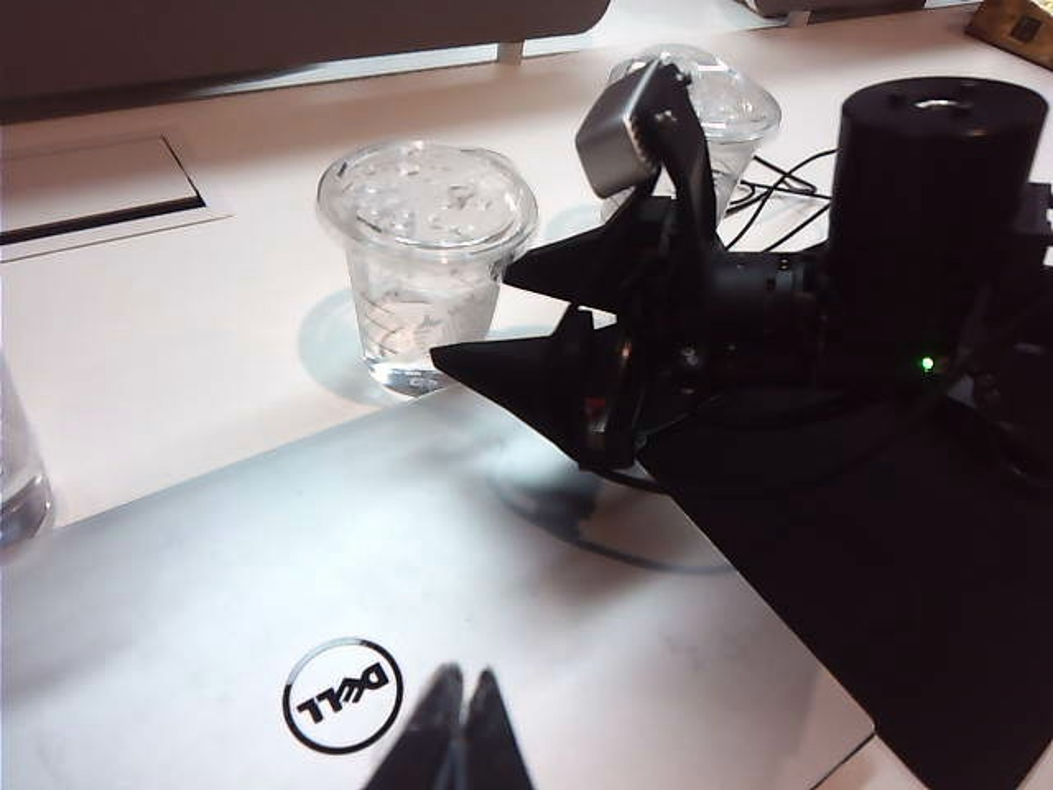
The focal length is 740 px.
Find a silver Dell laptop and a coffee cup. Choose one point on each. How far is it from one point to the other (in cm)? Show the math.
Silver Dell laptop: pixel (249, 626), depth ≈ 27.2 cm
Coffee cup: pixel (425, 265), depth ≈ 30.8 cm
Gap across the image ≈ 14.9 cm
Depth gap = 30.8 - 27.2 = 3.6 cm
Distance = √(gap across the image² + depth gap²) = √(14.9² + 3.6²) = 15.3 cm
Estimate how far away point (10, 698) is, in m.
0.243
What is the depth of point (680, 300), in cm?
29.0
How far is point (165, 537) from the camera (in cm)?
29.1
